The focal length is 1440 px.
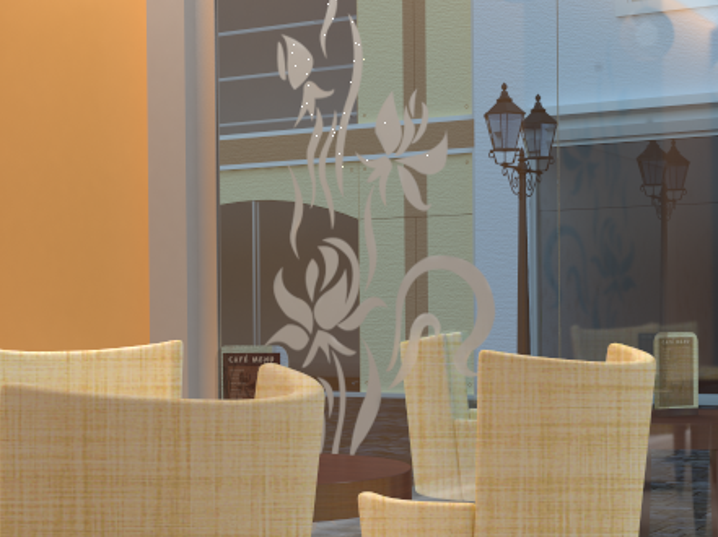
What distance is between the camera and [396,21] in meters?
5.76

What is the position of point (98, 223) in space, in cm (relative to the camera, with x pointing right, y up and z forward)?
(-107, 18, 593)

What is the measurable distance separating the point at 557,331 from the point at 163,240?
1800 mm

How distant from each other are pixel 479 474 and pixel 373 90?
9.52ft

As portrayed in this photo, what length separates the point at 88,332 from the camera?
19.2 ft

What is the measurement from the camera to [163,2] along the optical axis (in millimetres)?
6209

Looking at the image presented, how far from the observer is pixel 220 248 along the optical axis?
6143mm

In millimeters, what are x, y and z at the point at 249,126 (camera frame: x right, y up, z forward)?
(-459, 596, 6083)

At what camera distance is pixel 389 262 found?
5.74 meters

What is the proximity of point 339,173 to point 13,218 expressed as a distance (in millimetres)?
1305

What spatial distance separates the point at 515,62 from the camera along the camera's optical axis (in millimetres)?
5504

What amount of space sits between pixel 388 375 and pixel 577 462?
8.45ft

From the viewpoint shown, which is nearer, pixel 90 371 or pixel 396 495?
pixel 396 495

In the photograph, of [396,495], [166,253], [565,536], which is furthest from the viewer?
[166,253]

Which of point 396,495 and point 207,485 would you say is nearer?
point 207,485

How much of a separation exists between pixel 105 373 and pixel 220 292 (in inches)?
53.1

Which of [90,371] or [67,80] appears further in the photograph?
[67,80]

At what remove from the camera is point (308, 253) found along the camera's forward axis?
5.93 meters

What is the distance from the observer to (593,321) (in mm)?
5325

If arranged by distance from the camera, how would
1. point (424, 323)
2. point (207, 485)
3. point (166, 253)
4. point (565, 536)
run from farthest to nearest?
point (166, 253) → point (424, 323) → point (565, 536) → point (207, 485)

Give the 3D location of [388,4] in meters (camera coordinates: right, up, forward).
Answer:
(0.12, 1.05, 5.78)

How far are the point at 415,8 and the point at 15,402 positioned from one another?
165 inches

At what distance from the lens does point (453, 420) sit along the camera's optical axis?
5.59m
